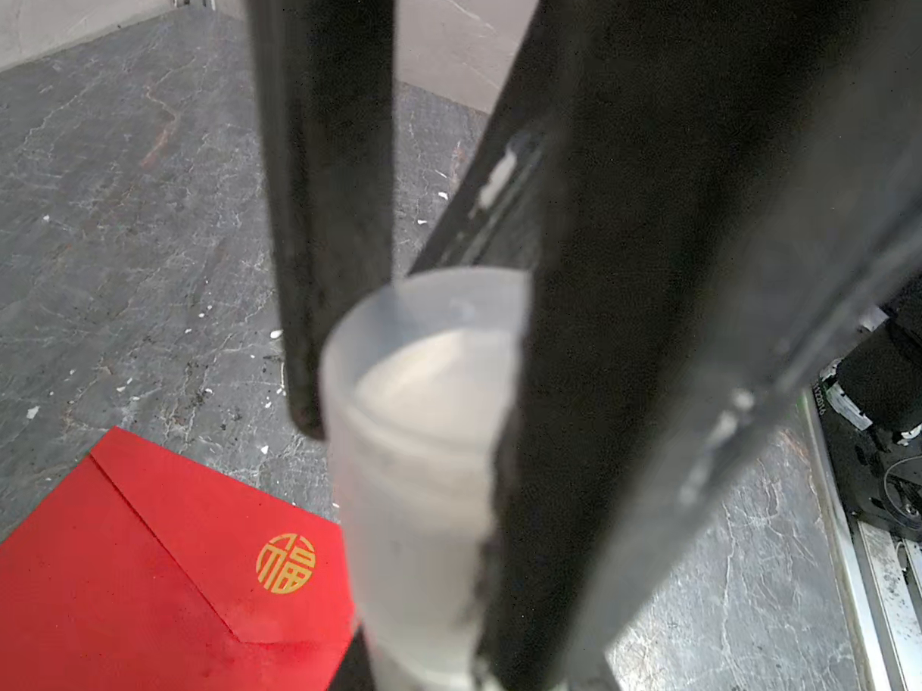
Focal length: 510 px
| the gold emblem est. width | 1.0 inches |
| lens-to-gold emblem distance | 9.2 inches |
